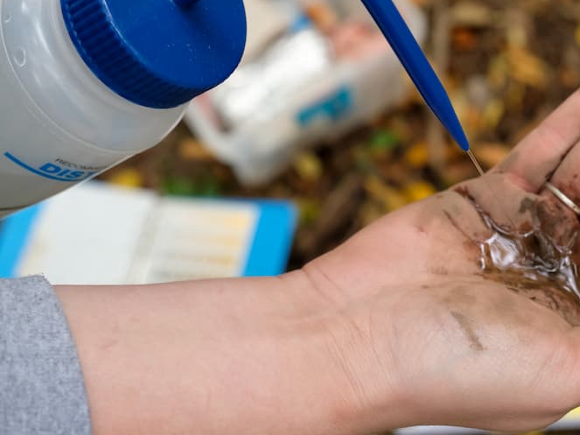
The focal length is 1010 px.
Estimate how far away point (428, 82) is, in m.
0.387
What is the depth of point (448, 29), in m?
0.718
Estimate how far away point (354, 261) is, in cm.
45.0
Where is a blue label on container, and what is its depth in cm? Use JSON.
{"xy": [328, 108], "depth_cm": 65.5}
